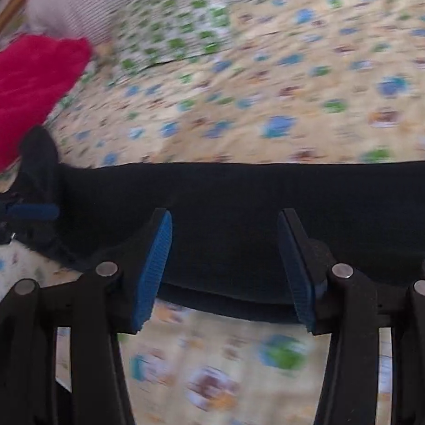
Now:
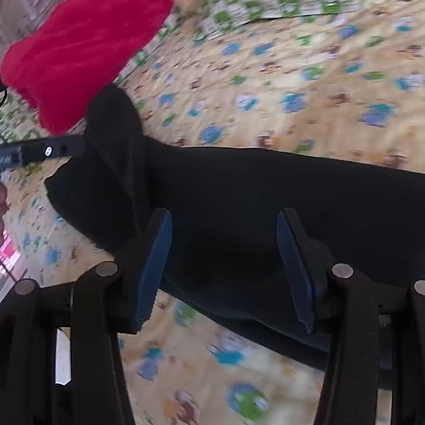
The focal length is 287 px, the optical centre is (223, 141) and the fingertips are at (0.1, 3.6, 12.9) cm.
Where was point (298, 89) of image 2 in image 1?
[175, 118]
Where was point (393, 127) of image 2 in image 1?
[227, 136]
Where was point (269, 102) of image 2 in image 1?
[152, 131]
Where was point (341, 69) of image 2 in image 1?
[206, 99]
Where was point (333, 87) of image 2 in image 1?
[196, 114]
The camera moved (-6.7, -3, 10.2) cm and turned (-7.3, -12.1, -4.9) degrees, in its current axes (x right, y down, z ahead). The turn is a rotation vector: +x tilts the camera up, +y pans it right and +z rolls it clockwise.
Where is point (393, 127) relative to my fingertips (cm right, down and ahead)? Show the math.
Match in image 1: (227, 136)
Lens distortion: too large to triangulate
Depth by eye ≈ 20.6 cm
Right of the camera ≈ 14.0 cm
Down from the camera ≈ -1.2 cm
From the fingertips = (right, down, depth) - fingertips = (14.0, -1.2, 20.6) - (0.1, 3.6, 12.9) = (13.9, -4.8, 7.7) cm
Would the fingertips close on that exact spot? no
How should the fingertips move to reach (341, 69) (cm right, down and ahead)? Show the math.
Match in image 1: (206, 99)
Lens distortion: too large to triangulate
Depth by eye ≈ 31.4 cm
Right of the camera ≈ 14.1 cm
Down from the camera ≈ -8.6 cm
From the fingertips = (right, down, depth) - fingertips = (14.1, -8.6, 31.4) - (0.1, 3.6, 12.9) = (14.0, -12.2, 18.5) cm
Would the fingertips close on that exact spot? no
